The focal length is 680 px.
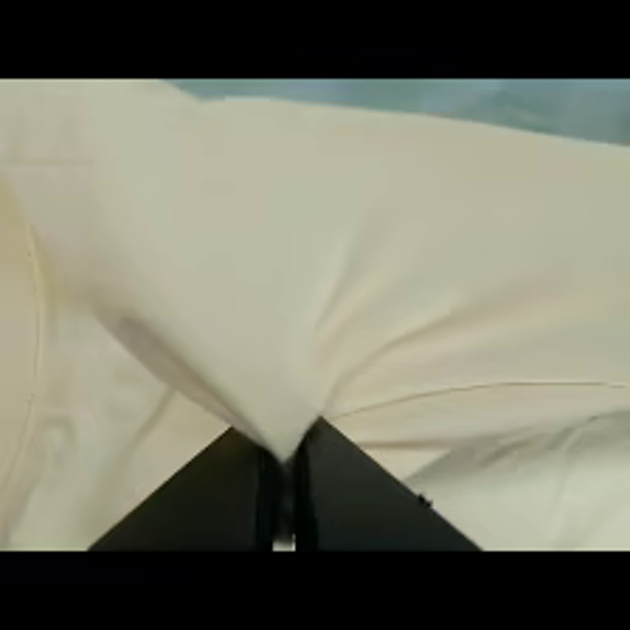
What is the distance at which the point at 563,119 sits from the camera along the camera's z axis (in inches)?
11.74

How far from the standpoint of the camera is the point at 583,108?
0.988 ft

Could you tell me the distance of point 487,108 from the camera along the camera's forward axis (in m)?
0.28

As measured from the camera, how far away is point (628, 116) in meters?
0.31
